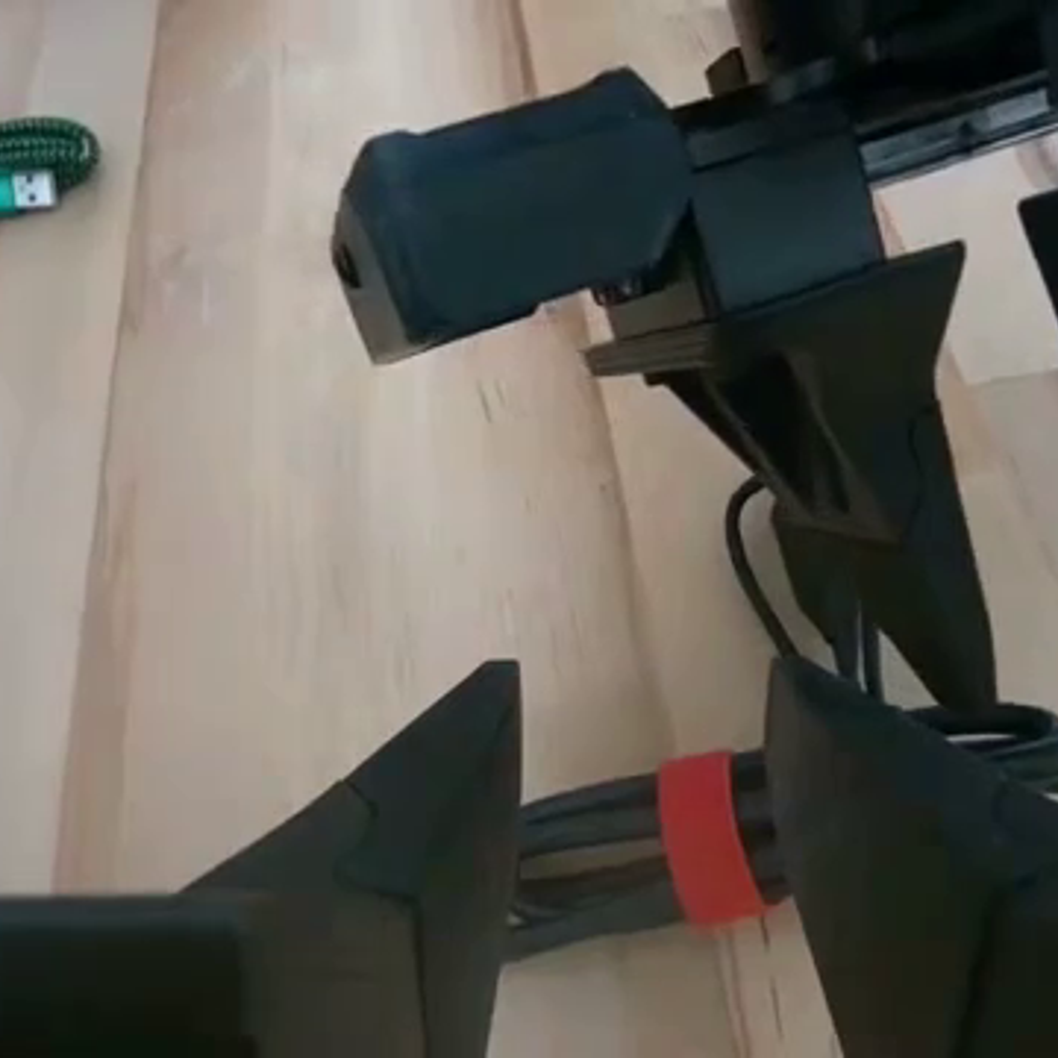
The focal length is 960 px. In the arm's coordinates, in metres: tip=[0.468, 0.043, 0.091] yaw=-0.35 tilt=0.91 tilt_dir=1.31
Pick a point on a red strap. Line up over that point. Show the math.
Red strap: pixel (715, 880)
Spot straight below the gripper: (665, 839)
Error right in the picture ≈ 0.008 m
Error up in the picture ≈ -0.007 m
Picture right, in the arm's axes = (cos(yaw), sin(yaw)) = (cos(-0.35), sin(-0.35)) = (0.939, -0.343)
Picture up, in the arm's axes = (-sin(yaw), cos(yaw)) = (0.343, 0.939)
Move = error right · picture right + error up · picture up = 0.008 · (0.939, -0.343) + (-0.007) · (0.343, 0.939) = (0.005, -0.009) m
New position = tip + move = (0.468, 0.043) + (0.005, -0.009) = (0.473, 0.034) m
Length of the move = √(0.005² + (-0.009)²) = 0.010 m
Lined up already (within 0.02 m)? 0.010 < 0.02, so yes
